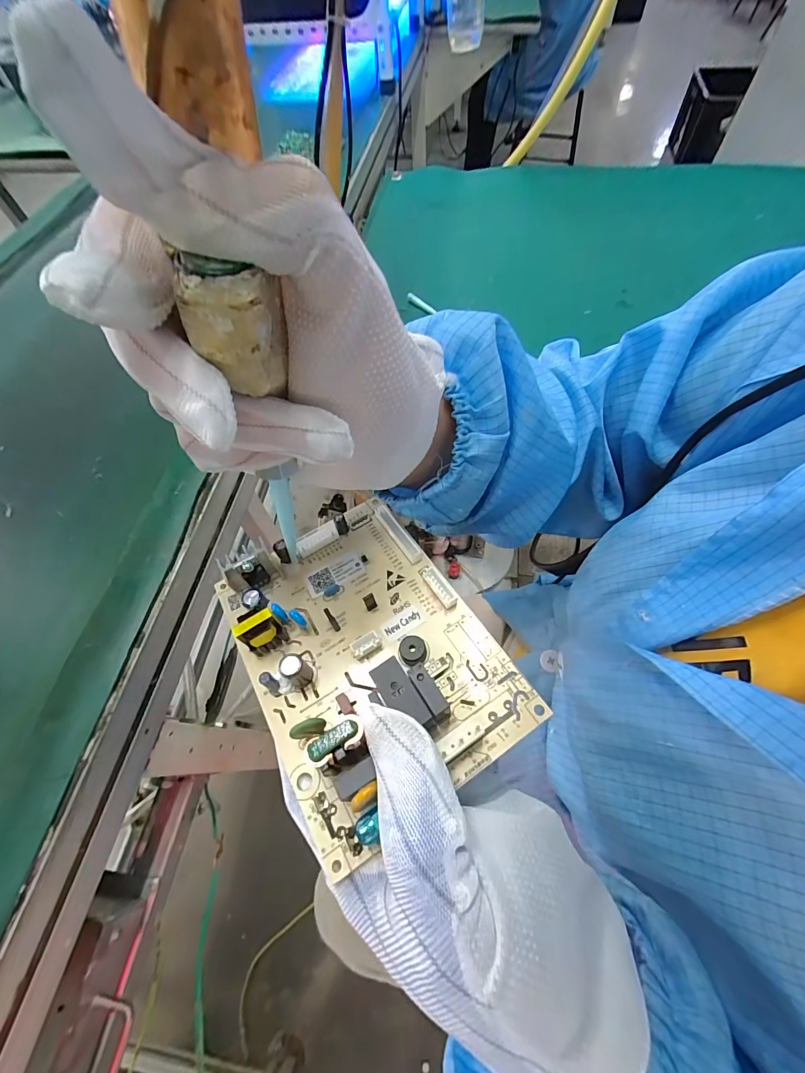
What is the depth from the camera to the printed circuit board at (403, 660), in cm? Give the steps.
Edge pixels: (274, 548), (461, 787)
Physical size parallel to the image plane ≈ 13.4 cm
Size in pixels = √((461 - 274)² + (787 - 548)²) = 303 px
Focal length ≈ 400 px
Depth = focal length · physical size / size in pixels = 400 · 13.4 / 303 = 17.7 cm
